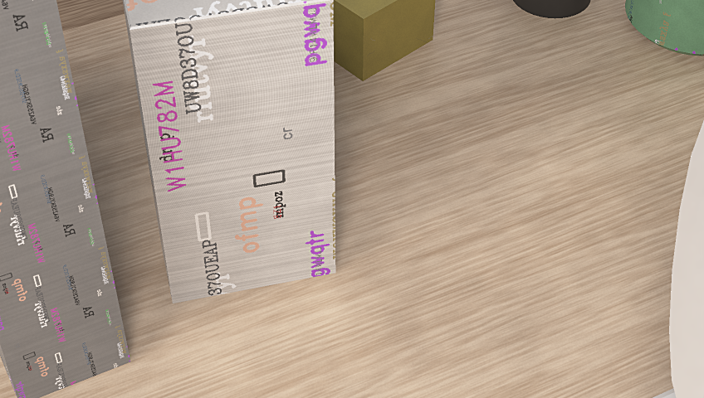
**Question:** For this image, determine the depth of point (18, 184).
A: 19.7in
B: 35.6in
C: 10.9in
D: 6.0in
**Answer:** A

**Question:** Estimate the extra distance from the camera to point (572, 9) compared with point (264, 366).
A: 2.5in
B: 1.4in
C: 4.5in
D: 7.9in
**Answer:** D

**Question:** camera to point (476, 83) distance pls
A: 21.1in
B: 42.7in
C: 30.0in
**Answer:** C

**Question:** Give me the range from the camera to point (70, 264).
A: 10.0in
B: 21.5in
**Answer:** B

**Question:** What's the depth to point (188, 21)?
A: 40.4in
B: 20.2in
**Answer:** B

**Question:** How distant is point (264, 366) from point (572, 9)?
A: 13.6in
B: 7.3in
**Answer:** A

